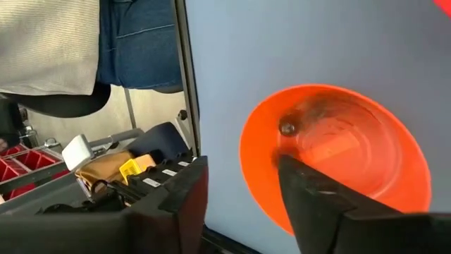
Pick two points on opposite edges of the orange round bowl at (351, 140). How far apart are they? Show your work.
Actual size ≈ 11.3 cm
Edge pixels: (242, 168), (414, 139)
Size in the image = √((414 - 242)² + (168 - 139)²) = 174 px
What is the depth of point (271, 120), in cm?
18.5
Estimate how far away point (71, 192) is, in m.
1.072
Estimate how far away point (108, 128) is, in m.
2.306
